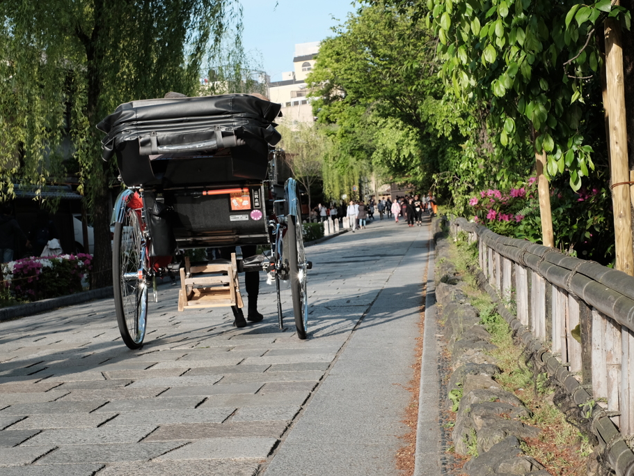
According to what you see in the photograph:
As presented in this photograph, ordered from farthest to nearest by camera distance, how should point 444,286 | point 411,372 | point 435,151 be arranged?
point 435,151
point 444,286
point 411,372

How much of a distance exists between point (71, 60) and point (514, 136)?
478 inches

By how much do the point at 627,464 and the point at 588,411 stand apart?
0.80 m

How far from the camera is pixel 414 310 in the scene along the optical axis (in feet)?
32.3

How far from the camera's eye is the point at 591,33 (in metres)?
5.20

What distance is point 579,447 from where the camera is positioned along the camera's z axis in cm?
354

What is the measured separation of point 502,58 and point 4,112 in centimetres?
1124

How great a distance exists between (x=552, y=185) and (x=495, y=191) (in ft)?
9.52

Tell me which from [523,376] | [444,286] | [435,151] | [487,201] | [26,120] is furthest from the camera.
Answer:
[435,151]

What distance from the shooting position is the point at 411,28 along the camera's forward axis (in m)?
21.2

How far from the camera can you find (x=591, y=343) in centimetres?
383

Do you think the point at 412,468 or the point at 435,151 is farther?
the point at 435,151

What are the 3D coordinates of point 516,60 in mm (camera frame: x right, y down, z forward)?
(1368, -1219, 5277)

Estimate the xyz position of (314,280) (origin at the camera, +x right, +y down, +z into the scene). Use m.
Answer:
(-0.04, 0.81, 14.67)

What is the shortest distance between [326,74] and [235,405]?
45.4 m

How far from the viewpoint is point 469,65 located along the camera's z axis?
613 cm

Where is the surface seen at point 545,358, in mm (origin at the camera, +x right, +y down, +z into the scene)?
(1386, 729, 4648)

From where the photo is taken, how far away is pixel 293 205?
304 inches

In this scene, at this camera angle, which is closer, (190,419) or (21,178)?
(190,419)

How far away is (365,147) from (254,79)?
21.4 m

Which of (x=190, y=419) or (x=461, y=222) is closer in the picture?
(x=190, y=419)

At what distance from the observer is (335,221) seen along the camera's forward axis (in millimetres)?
50056

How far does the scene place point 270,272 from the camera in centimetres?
761
